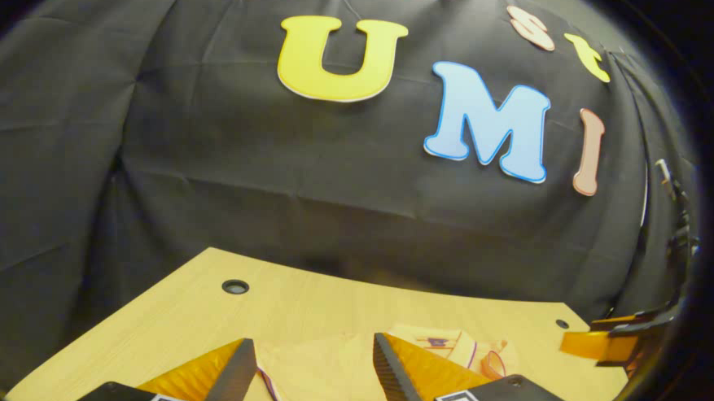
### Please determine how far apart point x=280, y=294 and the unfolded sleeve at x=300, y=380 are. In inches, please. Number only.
9.5

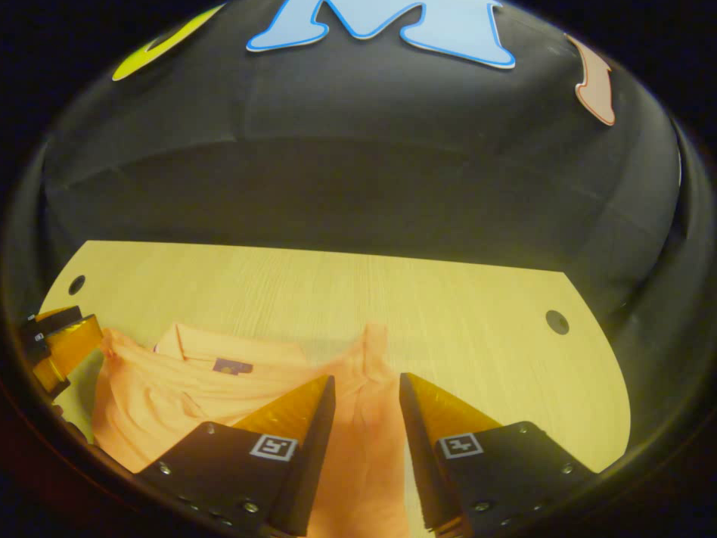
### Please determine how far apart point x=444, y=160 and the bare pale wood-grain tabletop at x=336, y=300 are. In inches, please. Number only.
9.7

